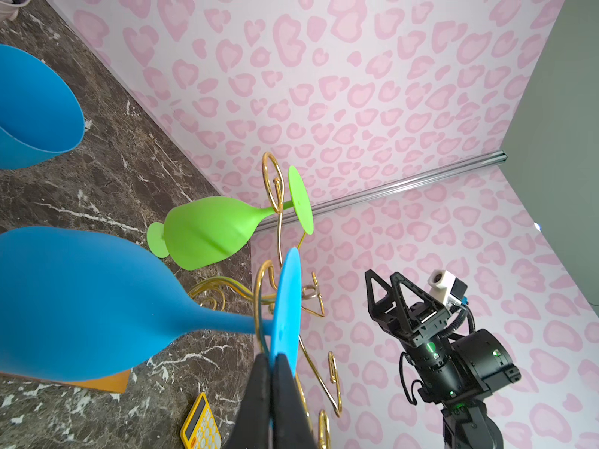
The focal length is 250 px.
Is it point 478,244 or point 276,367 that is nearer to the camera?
point 276,367

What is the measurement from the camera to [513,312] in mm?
776

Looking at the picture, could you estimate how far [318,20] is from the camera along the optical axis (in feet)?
1.76

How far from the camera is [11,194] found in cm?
27.4

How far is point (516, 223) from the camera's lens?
0.87m

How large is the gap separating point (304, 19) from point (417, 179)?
0.67 metres

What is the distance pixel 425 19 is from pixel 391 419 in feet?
3.07

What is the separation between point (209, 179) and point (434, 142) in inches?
29.75

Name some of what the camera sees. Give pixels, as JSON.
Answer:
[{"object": "blue wine glass", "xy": [55, 299]}]

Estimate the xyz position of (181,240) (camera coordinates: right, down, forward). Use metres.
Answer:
(-0.147, 0.018, 0.296)

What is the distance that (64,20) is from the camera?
1.340 feet

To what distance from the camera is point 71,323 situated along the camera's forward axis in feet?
0.33

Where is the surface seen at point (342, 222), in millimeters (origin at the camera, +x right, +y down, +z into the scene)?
(163, -10, 1038)

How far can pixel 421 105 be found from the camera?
2.506ft

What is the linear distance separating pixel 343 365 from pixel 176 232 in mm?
724

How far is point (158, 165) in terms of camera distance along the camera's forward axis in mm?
563

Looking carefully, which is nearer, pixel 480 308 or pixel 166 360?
pixel 166 360

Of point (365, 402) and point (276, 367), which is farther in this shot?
point (365, 402)
